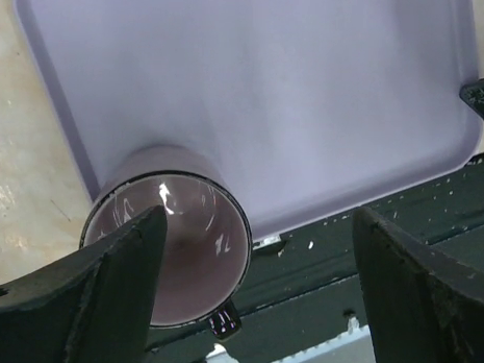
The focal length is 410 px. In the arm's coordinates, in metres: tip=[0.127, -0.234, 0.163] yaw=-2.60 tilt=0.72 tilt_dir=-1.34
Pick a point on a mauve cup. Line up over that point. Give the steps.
Mauve cup: pixel (208, 237)
Spot straight below the gripper: (208, 154)
Gap right in the picture ≈ -0.004 m
Gap up in the picture ≈ -0.057 m
Picture right, in the arm's axes = (cos(yaw), sin(yaw)) = (cos(-2.60), sin(-2.60)) = (-0.857, -0.516)
Picture up, in the arm's axes = (-sin(yaw), cos(yaw)) = (0.516, -0.857)
Move = gap right × picture right + gap up × picture up = -0.004 × (-0.857, -0.516) + (-0.057) × (0.516, -0.857) = (-0.026, 0.051) m
Target = tip + move = (0.127, -0.234) + (-0.026, 0.051) = (0.101, -0.183) m
Distance to move = √((-0.026)² + 0.051²) = 0.057 m
Already lined up (within 0.02 m)? 0.057 ≥ 0.02, so no
